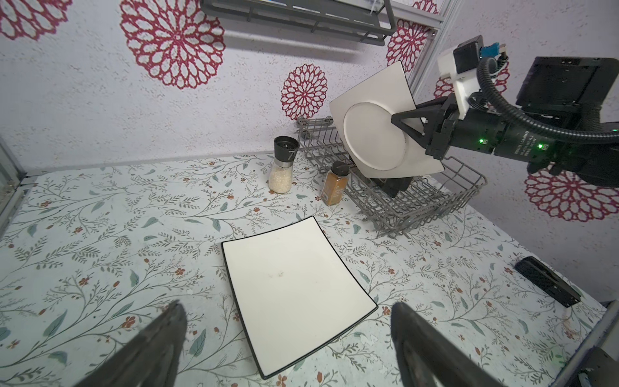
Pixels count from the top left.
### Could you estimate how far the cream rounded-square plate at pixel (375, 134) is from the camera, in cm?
46.2

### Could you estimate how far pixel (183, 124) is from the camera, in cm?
60.6

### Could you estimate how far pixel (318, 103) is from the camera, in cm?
75.2

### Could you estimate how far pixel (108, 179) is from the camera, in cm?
51.3

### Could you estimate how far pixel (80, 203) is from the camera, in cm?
45.1

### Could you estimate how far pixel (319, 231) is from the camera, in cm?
48.4

